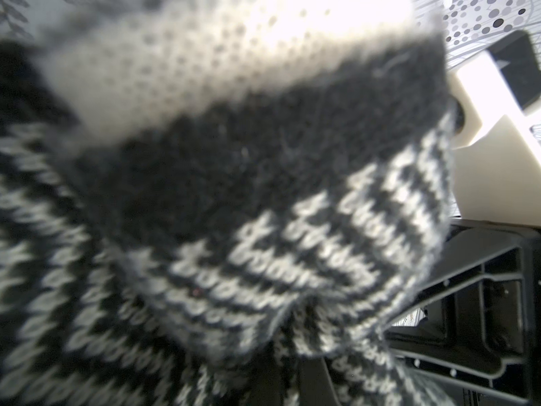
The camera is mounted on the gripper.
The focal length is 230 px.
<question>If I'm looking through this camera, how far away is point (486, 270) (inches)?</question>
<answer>Approx. 4 in.</answer>
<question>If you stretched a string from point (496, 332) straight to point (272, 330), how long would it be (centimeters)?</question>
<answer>Approx. 10 cm.</answer>
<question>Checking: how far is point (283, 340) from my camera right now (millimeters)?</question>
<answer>Approx. 70 mm.</answer>
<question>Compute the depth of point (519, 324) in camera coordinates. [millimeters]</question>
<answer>Approx. 87 mm.</answer>
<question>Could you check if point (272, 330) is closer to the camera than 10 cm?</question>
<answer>Yes.</answer>
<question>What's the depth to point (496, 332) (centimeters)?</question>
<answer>Approx. 9 cm.</answer>
